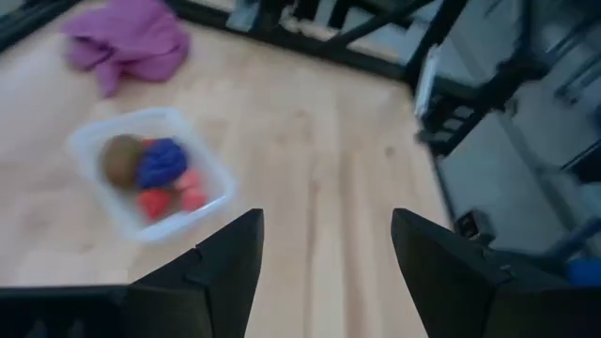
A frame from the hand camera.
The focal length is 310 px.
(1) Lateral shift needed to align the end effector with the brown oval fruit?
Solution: Left: 21.5 centimetres
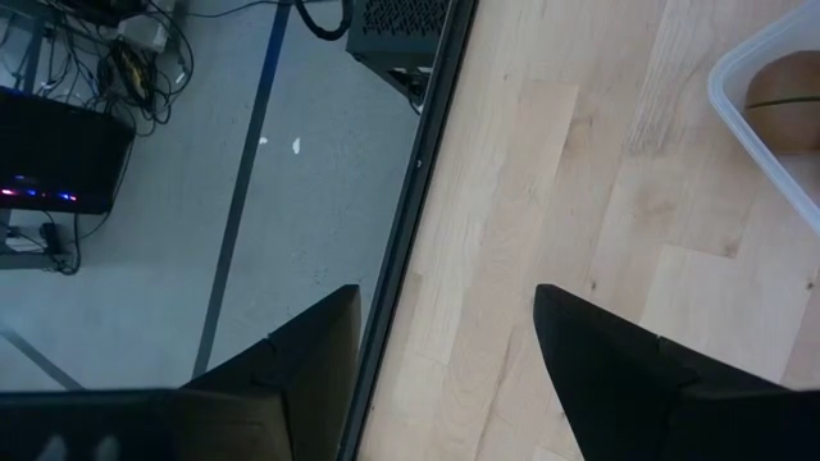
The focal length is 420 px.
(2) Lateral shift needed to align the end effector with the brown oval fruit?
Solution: Right: 22.5 centimetres
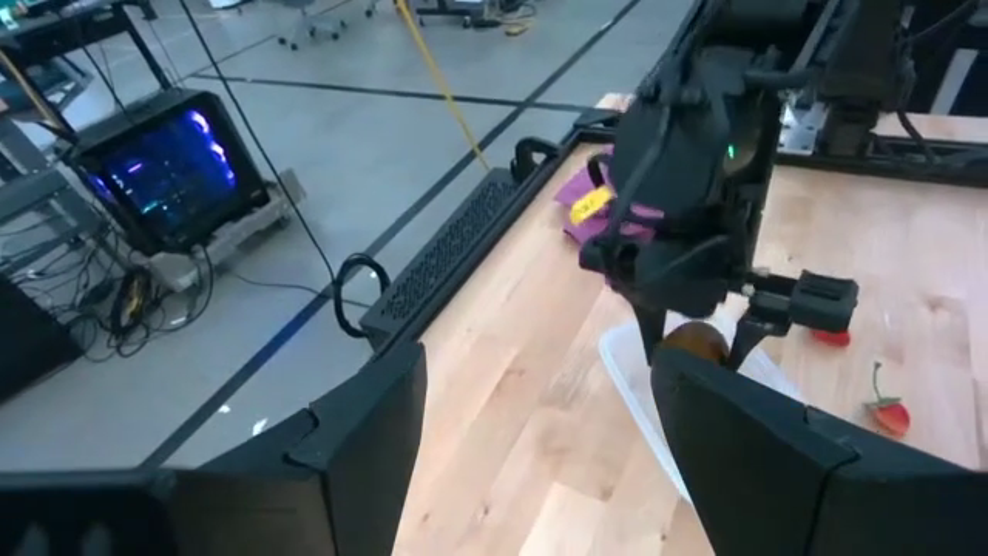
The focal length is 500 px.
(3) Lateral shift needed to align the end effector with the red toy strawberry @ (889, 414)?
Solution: Right: 30.3 centimetres
